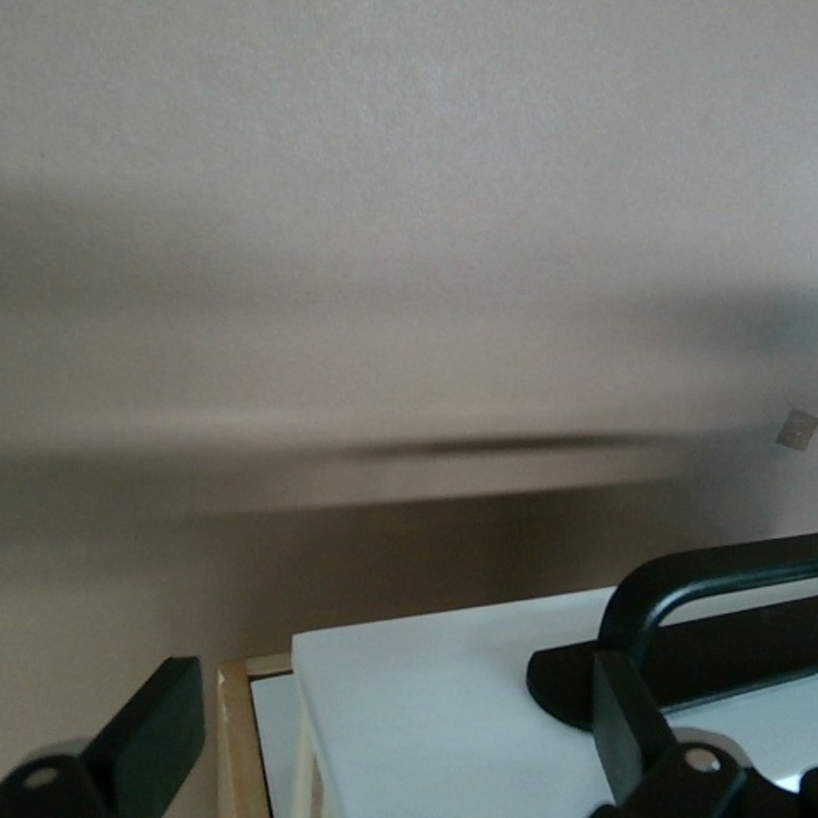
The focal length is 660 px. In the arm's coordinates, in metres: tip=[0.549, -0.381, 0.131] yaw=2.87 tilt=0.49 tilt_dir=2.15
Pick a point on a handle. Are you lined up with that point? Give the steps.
Handle: at (663, 583)
Where the gripper would land: (295, 444)
Offset right in the picture ≈ 0.069 m
Offset up in the picture ≈ 0.012 m, after correcting for the viewing angle (in raw pixels, the point is below the landing spot)
Picture right, in the arm's axes = (cos(yaw), sin(yaw)) = (cos(2.87), sin(2.87)) = (-0.963, 0.268)
Picture up, in the arm's axes = (-sin(yaw), cos(yaw)) = (-0.268, -0.963)
Move = offset right × picture right + offset up × picture up = 0.069 × (-0.963, 0.268) + 0.012 × (-0.268, -0.963) = (-0.070, 0.007) m
Target = tip + move = (0.549, -0.381) + (-0.070, 0.007) = (0.479, -0.374) m
Length of the move = √((-0.070)² + 0.007²) = 0.070 m
Lined up (within 0.02 m)? 0.070 ≥ 0.02, so no
